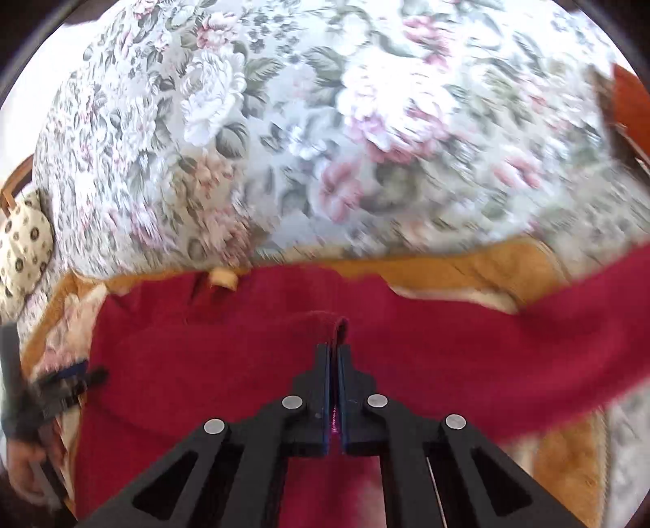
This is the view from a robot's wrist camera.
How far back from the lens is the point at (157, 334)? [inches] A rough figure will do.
9 in

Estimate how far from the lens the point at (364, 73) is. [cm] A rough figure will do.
19 cm

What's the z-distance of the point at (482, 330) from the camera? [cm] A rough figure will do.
17 cm

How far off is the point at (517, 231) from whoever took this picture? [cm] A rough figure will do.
22 cm

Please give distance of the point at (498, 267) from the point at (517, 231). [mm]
56 mm

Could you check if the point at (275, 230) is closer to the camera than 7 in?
no

